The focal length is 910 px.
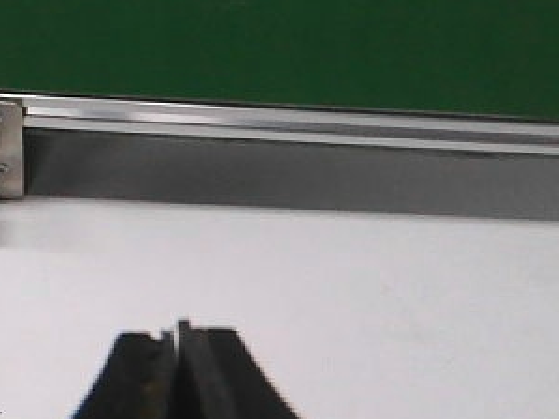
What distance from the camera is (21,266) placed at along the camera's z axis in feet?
1.279

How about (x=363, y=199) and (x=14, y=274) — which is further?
(x=363, y=199)

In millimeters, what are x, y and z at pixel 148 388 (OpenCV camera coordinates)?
(-15, 20, 103)

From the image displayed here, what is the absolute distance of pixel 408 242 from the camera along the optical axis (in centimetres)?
43.6

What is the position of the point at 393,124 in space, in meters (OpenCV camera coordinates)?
(0.047, -0.035, 0.385)

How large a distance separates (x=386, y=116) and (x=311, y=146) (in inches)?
1.33

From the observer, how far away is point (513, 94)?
0.401 m

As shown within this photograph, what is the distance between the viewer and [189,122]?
14.70 inches

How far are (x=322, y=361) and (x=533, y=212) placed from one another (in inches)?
5.42

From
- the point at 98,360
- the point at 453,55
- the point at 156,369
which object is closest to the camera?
the point at 156,369

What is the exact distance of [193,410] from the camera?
0.351 ft

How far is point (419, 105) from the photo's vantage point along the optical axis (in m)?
0.389

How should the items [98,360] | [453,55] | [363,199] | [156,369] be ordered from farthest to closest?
[363,199] > [453,55] > [98,360] > [156,369]

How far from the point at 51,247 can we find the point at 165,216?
0.179 feet

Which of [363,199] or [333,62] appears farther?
[363,199]

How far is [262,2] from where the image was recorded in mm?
407

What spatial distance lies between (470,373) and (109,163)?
0.609 feet

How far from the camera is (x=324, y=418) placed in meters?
0.378

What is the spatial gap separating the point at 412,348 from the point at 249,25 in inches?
6.13

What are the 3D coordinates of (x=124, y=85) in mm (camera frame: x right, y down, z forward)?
(-63, -51, 368)

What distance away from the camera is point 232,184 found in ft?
1.430

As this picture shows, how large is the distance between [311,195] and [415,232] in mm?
51
